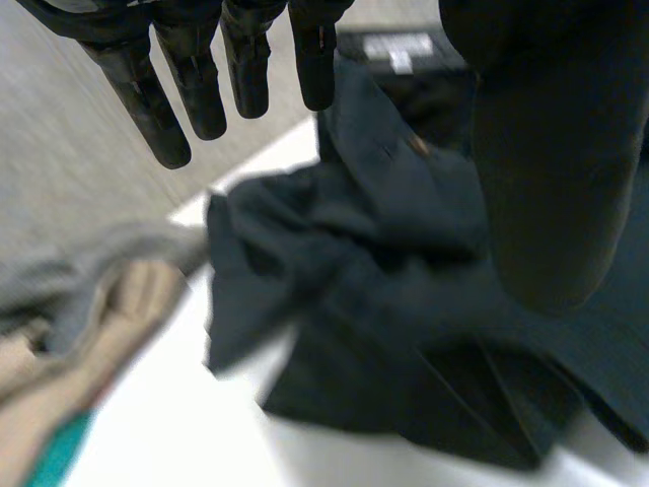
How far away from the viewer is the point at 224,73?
73.1cm

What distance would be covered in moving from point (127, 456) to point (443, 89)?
17.32 inches

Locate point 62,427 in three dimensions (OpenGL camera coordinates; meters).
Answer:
(-0.193, -0.132, -0.289)

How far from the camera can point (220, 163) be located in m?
0.76

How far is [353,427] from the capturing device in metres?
0.23

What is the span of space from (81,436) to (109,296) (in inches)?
4.41

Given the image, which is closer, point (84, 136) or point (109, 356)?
point (109, 356)

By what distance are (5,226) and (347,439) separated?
639 mm

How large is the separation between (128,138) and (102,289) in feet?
1.38

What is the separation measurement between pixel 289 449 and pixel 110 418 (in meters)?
0.16

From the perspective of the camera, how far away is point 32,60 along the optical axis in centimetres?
58.2

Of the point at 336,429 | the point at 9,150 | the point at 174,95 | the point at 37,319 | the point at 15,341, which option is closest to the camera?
the point at 336,429

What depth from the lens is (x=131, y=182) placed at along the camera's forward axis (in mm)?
685

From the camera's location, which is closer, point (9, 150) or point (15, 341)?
point (15, 341)

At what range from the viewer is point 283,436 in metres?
0.24

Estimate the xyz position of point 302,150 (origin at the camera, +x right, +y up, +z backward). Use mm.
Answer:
(-38, 158, -654)

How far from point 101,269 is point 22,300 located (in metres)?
0.06

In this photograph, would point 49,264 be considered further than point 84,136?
No

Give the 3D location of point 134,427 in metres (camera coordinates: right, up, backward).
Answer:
(-0.138, -0.131, -0.286)

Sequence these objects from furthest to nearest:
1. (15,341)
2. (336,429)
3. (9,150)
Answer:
1. (9,150)
2. (15,341)
3. (336,429)

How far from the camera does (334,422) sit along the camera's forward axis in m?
0.24

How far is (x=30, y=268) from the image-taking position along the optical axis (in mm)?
342

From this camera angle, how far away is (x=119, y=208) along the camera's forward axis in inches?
26.85
